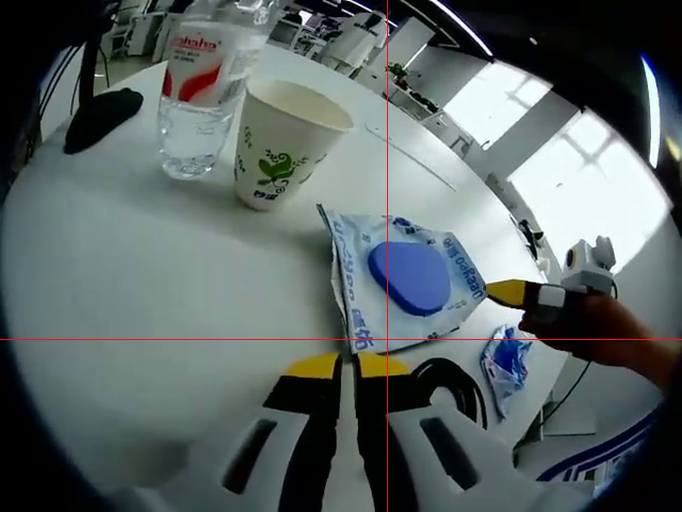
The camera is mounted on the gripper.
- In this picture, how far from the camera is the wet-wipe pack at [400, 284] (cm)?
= 17.7
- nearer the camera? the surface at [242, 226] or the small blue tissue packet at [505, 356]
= surface at [242, 226]
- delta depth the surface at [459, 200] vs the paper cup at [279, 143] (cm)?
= 37.9
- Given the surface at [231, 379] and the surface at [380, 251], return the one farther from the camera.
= surface at [380, 251]
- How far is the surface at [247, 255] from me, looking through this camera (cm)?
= 13.3
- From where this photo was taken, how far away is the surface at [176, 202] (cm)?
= 11.8
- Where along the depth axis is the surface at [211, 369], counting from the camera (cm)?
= 8.7
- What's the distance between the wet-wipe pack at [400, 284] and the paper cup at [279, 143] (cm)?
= 13.4
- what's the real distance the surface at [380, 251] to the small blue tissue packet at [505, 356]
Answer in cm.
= 24.0
